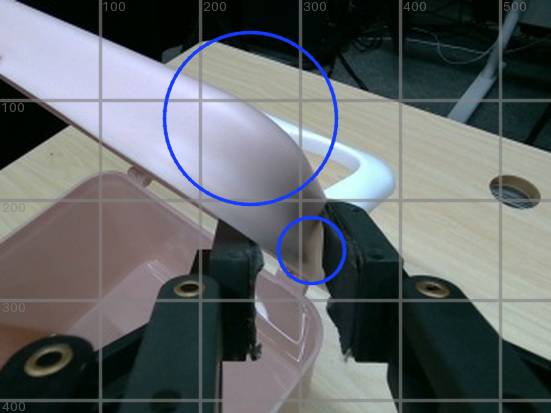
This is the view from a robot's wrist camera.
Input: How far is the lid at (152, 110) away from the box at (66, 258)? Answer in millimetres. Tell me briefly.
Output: Close to 271 mm.
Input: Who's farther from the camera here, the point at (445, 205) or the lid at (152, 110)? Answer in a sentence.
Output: That would be the point at (445, 205).
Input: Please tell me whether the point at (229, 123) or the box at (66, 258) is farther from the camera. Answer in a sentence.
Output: The more distant is the box at (66, 258).
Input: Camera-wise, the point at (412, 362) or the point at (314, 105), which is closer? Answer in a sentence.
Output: I'd say the point at (412, 362).
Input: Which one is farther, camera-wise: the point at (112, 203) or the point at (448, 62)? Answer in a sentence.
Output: The point at (448, 62) is farther.
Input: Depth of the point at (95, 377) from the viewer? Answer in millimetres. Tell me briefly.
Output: 59 mm from the camera.
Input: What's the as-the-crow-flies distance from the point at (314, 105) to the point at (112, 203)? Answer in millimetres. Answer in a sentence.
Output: My estimate is 331 mm.
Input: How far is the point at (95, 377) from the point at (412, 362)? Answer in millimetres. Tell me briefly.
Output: About 55 mm apart.
